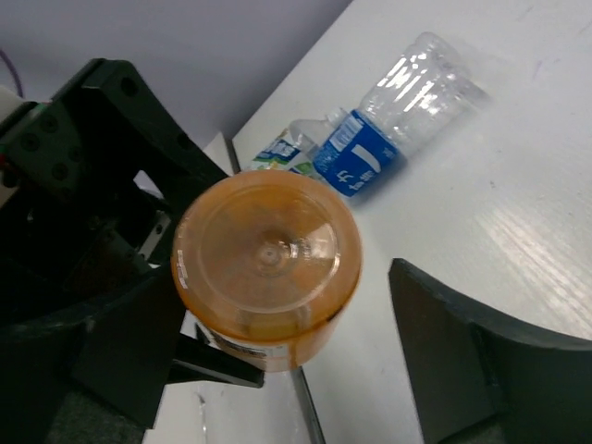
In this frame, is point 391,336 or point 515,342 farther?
point 391,336

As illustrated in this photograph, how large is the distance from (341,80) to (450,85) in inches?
7.21

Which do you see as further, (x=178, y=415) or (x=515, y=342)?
(x=178, y=415)

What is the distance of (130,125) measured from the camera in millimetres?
150

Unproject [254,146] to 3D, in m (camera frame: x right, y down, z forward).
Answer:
(-0.083, -0.122, 0.608)

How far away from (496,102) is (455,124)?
38mm

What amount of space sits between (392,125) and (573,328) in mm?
257

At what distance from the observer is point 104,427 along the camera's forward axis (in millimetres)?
86

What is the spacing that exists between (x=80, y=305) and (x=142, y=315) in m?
0.017

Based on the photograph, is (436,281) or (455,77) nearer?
(436,281)

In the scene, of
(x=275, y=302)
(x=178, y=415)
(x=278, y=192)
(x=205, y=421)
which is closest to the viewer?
(x=275, y=302)

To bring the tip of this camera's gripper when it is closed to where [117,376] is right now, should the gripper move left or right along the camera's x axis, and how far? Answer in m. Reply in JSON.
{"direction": "left", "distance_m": 0.042}

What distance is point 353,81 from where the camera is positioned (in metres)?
0.488

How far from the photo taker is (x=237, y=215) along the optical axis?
0.416ft

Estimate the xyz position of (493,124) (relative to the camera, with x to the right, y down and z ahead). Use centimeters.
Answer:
(16.7, -8.4, 31.8)

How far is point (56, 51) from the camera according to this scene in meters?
0.550

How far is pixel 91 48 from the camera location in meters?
0.560

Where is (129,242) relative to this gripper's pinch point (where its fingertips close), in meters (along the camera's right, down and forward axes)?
(-0.085, -0.007, 0.038)

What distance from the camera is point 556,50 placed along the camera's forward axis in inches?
11.98

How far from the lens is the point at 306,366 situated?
0.349 m

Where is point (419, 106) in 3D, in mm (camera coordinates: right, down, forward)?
(123, -120, 385)

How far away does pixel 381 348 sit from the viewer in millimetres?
305

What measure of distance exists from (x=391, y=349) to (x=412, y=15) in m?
0.407

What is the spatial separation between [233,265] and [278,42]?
2.008ft

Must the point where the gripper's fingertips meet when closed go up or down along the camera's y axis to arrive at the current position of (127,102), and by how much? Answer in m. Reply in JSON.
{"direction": "up", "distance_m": 0.067}

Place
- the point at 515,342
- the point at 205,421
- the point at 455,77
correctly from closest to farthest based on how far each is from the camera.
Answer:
the point at 515,342 → the point at 455,77 → the point at 205,421

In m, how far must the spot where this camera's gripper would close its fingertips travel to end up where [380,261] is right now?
0.208
